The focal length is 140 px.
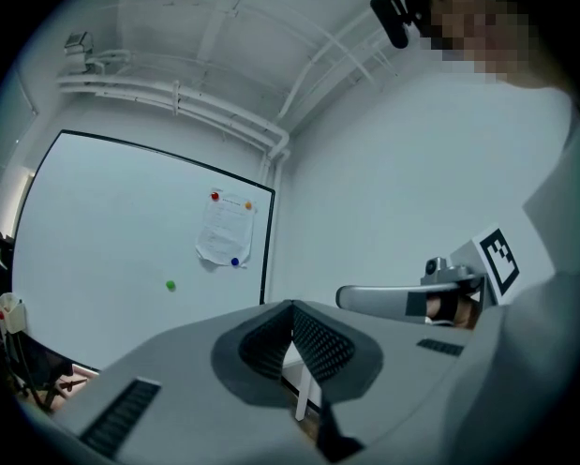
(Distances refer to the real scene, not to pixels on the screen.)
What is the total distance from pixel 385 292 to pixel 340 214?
3.695ft

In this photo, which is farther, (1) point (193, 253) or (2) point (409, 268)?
(2) point (409, 268)

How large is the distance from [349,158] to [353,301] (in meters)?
1.387

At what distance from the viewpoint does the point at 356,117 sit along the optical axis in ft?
3.777

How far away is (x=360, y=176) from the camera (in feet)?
3.438

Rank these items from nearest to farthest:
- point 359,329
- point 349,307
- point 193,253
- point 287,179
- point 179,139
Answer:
point 359,329, point 349,307, point 193,253, point 179,139, point 287,179

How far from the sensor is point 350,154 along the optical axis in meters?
1.155

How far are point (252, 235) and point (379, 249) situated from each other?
797 millimetres

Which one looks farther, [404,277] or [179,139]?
[179,139]

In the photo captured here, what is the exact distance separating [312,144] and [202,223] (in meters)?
1.720

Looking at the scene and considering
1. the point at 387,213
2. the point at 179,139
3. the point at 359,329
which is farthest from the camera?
the point at 179,139

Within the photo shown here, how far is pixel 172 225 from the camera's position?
0.414 metres

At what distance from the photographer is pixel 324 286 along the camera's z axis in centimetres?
111.5

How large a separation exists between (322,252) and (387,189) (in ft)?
2.338

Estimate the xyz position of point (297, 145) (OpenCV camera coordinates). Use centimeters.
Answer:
(11.5, -131.4, 193.5)

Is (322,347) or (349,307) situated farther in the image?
(349,307)

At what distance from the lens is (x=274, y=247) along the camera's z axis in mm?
1537

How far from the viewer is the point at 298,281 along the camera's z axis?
1.357 m

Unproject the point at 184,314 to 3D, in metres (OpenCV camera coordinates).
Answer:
(-0.363, 0.285, 0.380)

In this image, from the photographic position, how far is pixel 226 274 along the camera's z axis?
0.501 metres

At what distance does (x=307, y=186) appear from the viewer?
5.100 ft

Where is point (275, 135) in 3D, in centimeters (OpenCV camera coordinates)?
(-17.2, -120.1, 153.7)

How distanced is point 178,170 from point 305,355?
0.669 metres
